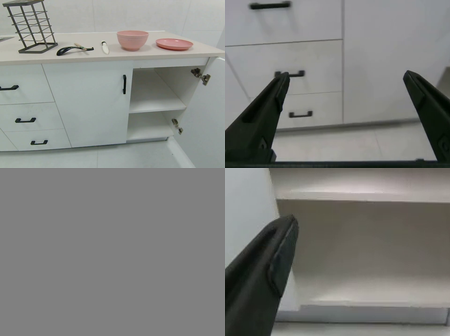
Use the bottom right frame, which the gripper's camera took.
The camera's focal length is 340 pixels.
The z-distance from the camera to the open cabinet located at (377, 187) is 603 millimetres.
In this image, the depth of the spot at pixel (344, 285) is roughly 810 millimetres.
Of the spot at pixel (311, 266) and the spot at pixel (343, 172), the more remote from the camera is the spot at pixel (311, 266).
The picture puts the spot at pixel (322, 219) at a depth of 955 millimetres.
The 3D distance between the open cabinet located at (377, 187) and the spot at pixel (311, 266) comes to 326 millimetres.
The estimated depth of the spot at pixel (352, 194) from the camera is 597 millimetres.
